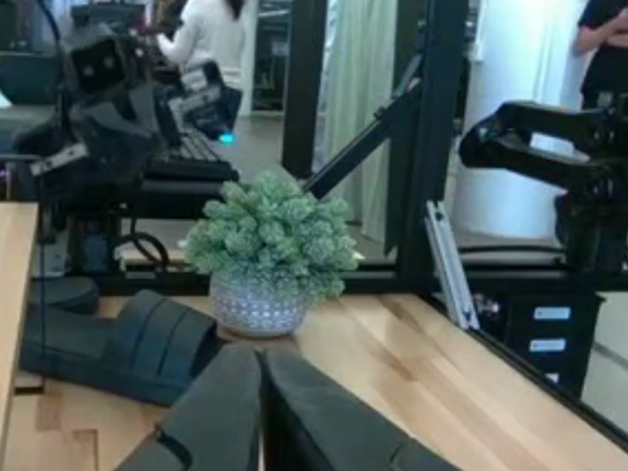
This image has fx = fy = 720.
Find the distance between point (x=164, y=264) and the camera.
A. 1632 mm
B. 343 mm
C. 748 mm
C.
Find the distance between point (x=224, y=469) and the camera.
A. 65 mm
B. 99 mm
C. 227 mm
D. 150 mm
A.
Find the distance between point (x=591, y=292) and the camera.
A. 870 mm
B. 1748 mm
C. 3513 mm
A.
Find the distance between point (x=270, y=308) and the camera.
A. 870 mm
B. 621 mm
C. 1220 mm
B.
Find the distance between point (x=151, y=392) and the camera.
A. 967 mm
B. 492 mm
B.
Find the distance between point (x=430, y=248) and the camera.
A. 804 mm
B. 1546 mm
A.
